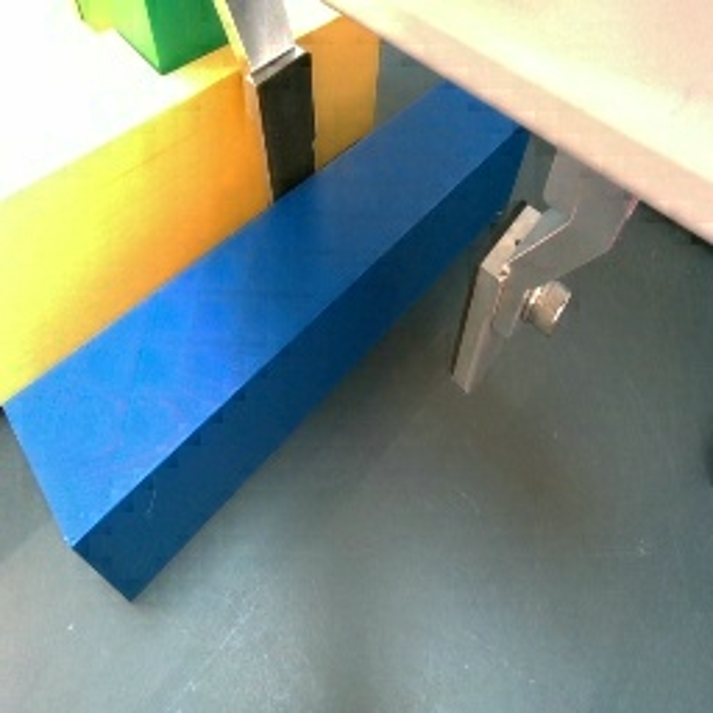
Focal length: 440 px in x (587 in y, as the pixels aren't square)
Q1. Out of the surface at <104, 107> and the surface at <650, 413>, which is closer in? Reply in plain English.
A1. That would be the surface at <104, 107>.

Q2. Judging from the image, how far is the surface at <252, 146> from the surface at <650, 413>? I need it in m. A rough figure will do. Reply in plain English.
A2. Just about 0.17m.

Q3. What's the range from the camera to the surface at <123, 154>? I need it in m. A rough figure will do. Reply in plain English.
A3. The surface at <123, 154> sits about 0.13m away.

